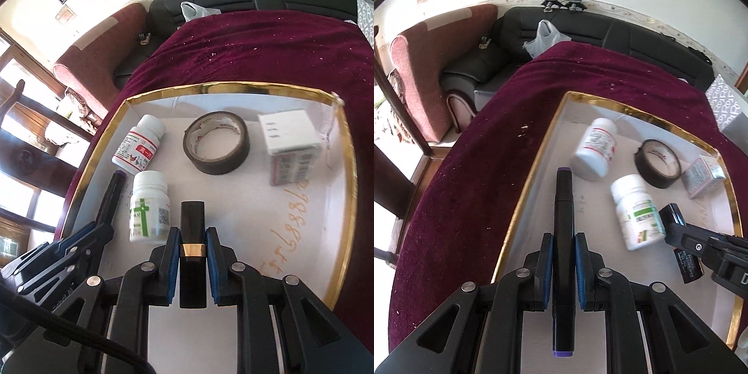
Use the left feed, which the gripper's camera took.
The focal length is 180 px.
> Depth estimate for the black tape roll near (216, 142), please. Give it in millimeters. Number only.
158
> How much greater is the camera distance to the point at (82, 113) than to the small box near (292, 146)? Give it in millimeters. Number only.
1046
> Find which of the point at (215, 262) and the black lipstick tube near (192, 230) lies farther from the camera.
black lipstick tube near (192, 230)
> the depth at the point at (118, 94)? Give it in millimeters. Number only.
1084
> Work out how far the black tape roll near (216, 142) is from the black lipstick tube near (192, 230). Give it in millimeters. Number only.
85
